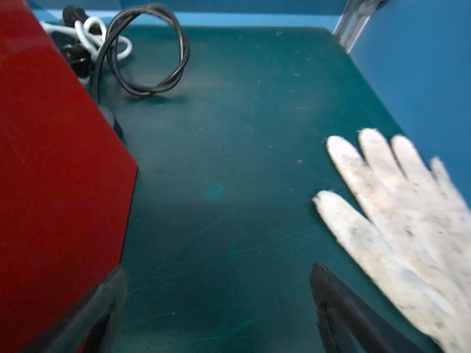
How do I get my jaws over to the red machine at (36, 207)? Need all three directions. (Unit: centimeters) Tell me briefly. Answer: About 8.3 centimetres left, 3.2 centimetres up and 1.2 centimetres forward.
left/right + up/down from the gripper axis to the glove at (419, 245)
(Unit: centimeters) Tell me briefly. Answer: The gripper should go 17.6 centimetres right and 4.3 centimetres down.
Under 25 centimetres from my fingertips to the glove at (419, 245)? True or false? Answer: true
